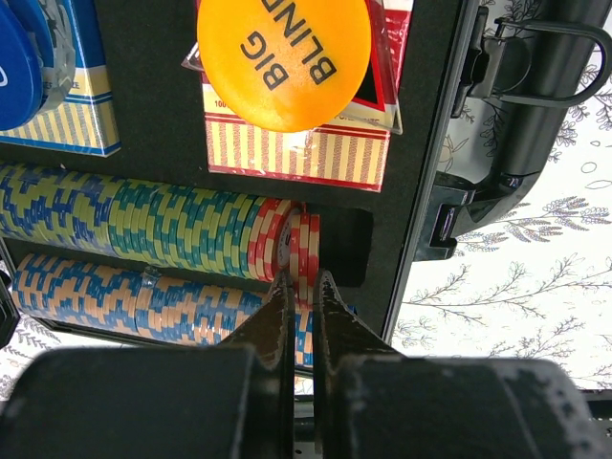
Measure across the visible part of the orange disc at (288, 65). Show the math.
Physical span: about 4.7 cm
Edges: (204, 65), (367, 65)
Apparent span = 367 - 204 = 163 px
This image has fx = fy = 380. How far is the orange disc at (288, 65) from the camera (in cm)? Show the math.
Depth = focal length * physical span / apparent span = 380 * 4.7 / 163 = 11.0 cm
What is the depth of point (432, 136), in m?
0.13
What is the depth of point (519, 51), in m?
0.13
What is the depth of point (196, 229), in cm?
14.9
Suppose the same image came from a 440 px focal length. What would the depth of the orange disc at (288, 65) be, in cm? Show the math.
Depth = focal length * physical span / apparent span = 440 * 4.7 / 163 = 12.7 cm
